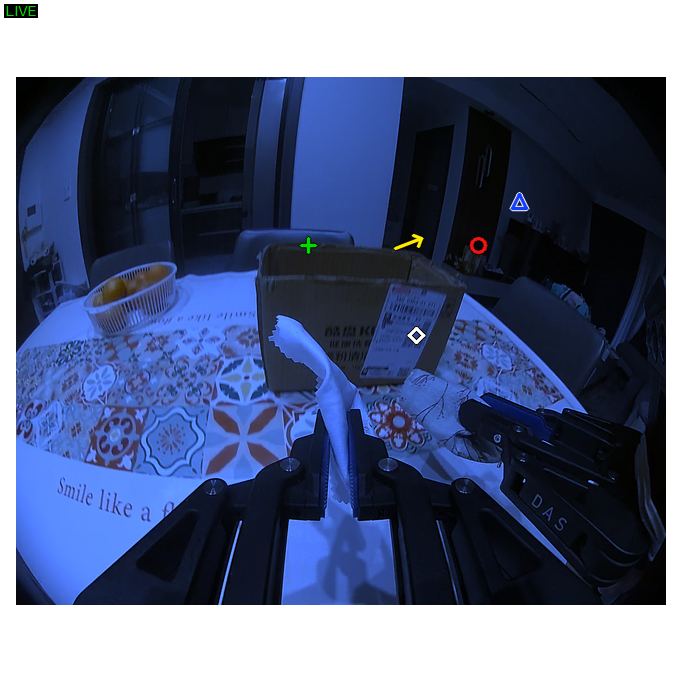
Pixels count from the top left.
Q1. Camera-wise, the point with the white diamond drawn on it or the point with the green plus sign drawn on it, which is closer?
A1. The point with the white diamond drawn on it.

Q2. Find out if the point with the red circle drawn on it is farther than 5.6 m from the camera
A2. No.

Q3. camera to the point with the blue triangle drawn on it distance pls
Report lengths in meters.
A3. 1.98 m.

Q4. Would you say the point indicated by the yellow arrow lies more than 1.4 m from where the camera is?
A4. Yes.

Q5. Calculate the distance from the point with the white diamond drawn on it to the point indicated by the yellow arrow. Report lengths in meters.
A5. 3.13 m.

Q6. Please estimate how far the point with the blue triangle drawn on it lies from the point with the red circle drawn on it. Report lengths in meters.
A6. 0.90 m.

